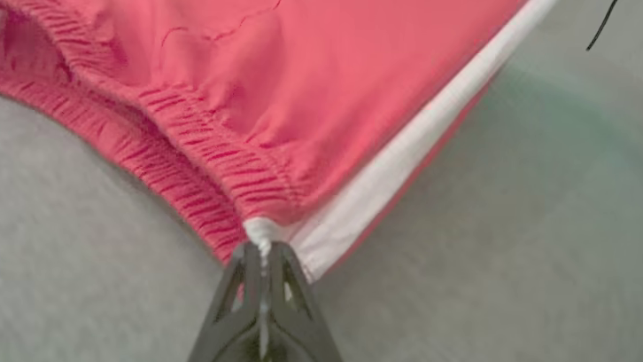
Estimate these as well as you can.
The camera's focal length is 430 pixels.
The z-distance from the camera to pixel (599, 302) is 18.3 centimeters.
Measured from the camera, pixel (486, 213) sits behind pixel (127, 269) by 7.6 centimeters.
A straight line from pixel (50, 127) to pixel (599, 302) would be 23.2 centimeters long.
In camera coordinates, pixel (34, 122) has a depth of 16.5 centimeters.
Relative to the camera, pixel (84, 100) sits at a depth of 17.5 centimeters.
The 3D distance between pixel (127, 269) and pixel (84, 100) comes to 9.0 centimeters.
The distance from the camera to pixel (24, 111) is 17.0 centimeters.
